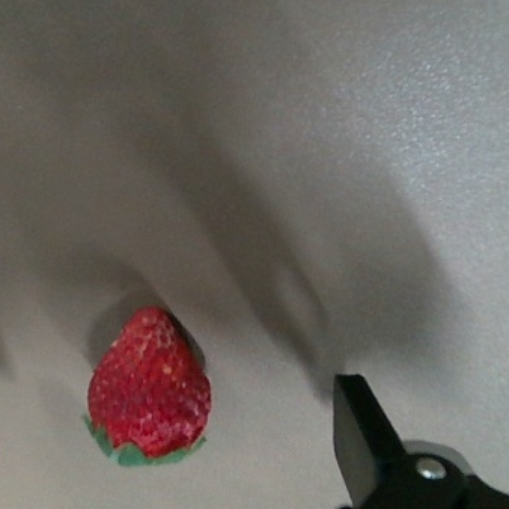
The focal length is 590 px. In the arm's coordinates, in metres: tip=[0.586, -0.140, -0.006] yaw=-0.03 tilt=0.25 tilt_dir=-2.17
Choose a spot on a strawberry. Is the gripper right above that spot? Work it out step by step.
Strawberry: pixel (148, 389)
Where the gripper would land: (164, 404)
Offset right in the picture ≈ 0.000 m
Offset up in the picture ≈ 0.020 m
Picture right, in the arm's axes = (cos(yaw), sin(yaw)) = (cos(-0.03), sin(-0.03)) = (1.000, -0.030)
Picture up, in the arm's axes = (-sin(yaw), cos(yaw)) = (0.030, 1.000)
Move = offset right × picture right + offset up × picture up = 0.000 × (1.000, -0.030) + 0.020 × (0.030, 1.000) = (0.001, 0.020) m
Goal = tip + move = (0.586, -0.140) + (0.001, 0.020) = (0.587, -0.120) m
Distance to move = √(0.001² + 0.020²) = 0.02002 m
Lined up (within 0.02 m)? 0.02002 ≥ 0.02, so no
